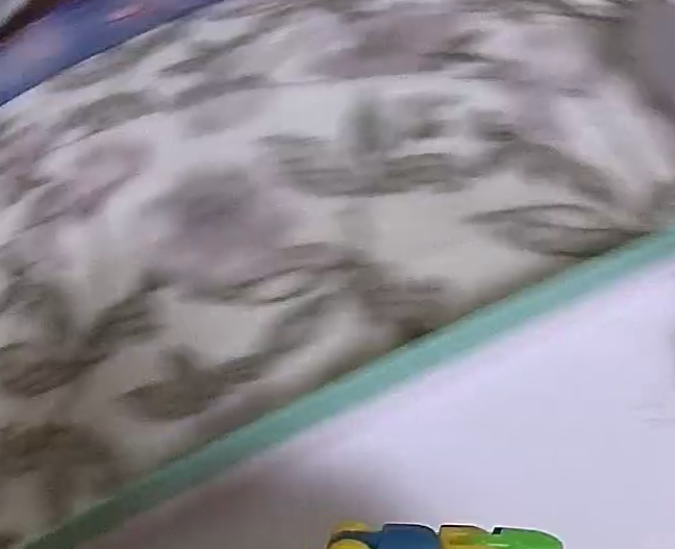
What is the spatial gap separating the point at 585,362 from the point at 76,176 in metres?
0.243

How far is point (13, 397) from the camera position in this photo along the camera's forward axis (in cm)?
23.3

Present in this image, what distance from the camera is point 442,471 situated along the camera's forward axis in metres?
0.178

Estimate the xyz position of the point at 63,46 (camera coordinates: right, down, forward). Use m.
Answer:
(-0.166, -0.144, 0.345)

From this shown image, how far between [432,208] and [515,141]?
0.046 meters

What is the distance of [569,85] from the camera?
256mm

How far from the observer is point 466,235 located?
0.224m

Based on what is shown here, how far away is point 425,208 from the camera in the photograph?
9.23 inches

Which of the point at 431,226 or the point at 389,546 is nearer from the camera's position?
the point at 389,546

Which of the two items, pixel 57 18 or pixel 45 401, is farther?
pixel 57 18

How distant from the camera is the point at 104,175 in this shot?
287 millimetres

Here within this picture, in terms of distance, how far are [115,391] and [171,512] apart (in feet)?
0.193

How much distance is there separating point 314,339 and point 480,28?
175 mm

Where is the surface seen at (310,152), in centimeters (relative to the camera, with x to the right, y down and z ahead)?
(-1.2, -5.1, 26.2)

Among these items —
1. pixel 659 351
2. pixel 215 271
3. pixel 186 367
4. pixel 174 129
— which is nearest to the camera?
pixel 659 351

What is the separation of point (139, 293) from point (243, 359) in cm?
5.8

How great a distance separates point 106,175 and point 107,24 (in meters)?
0.121

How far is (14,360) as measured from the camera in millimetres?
243

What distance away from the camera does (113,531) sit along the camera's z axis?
0.581 ft

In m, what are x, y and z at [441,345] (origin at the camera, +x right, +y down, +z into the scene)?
(0.029, 0.019, 0.174)

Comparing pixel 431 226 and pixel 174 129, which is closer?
pixel 431 226

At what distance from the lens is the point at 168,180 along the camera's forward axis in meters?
0.273

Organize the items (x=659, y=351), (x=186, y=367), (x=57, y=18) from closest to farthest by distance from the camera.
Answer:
1. (x=659, y=351)
2. (x=186, y=367)
3. (x=57, y=18)
